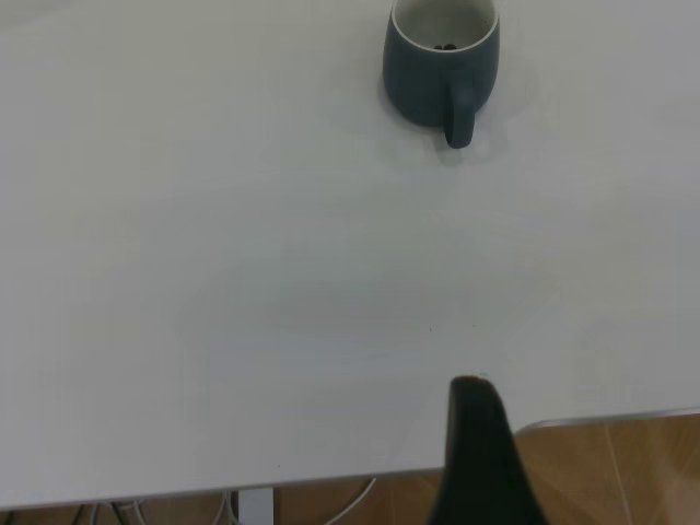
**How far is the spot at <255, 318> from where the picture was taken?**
46.1 cm, roughly.

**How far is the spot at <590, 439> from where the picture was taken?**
119.9 cm, roughly.

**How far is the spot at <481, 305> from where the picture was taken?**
46.1 cm, roughly.

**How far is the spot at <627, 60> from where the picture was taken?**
54.9 cm, roughly.

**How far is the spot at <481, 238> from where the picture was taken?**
48.3 cm, roughly.

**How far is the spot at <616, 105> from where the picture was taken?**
52.9 cm, roughly.

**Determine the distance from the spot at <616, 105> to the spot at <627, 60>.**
It's about 4.8 cm.

